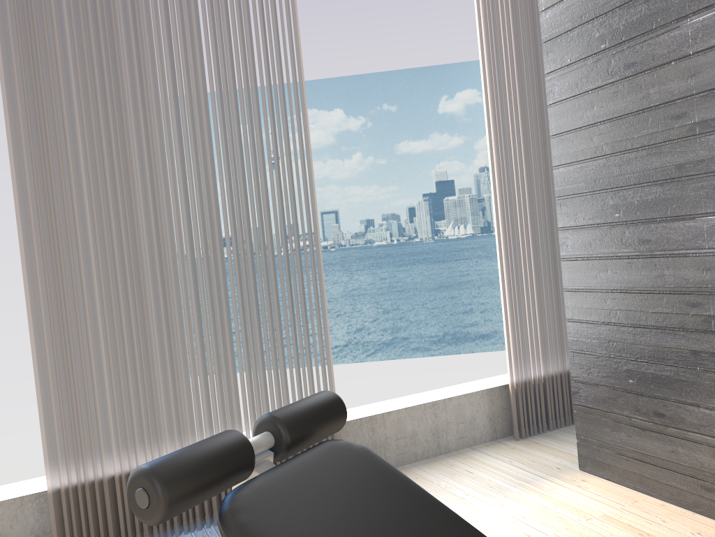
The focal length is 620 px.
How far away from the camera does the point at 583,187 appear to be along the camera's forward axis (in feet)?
7.92

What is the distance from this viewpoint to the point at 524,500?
7.72 feet

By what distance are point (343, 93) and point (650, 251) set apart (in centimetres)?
3082

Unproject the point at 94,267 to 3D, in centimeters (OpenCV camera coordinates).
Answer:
(-94, 0, 221)

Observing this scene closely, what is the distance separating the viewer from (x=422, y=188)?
103 feet

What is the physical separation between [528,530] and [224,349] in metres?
1.29

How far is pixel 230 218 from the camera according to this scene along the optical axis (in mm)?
2430

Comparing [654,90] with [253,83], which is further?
[253,83]

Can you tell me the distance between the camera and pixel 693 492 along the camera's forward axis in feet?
6.94

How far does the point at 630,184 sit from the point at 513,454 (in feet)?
4.39

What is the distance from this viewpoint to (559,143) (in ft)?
8.22

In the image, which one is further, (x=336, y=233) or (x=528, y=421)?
(x=336, y=233)

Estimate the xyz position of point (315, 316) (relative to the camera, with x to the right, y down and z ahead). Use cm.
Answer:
(-220, 249, 3220)

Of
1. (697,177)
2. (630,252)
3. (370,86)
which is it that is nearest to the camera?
(697,177)

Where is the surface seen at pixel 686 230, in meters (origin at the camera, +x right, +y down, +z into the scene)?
(1.08, -0.13, 2.04)

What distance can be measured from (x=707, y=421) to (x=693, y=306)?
0.38m

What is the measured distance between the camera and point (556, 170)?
99.8 inches

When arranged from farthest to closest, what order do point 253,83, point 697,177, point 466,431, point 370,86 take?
1. point 370,86
2. point 466,431
3. point 253,83
4. point 697,177

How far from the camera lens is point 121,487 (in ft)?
7.44

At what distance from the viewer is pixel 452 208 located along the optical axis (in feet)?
103

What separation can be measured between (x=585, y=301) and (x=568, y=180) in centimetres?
49

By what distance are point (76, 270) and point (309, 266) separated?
98.3 ft

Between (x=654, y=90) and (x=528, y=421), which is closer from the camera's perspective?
(x=654, y=90)
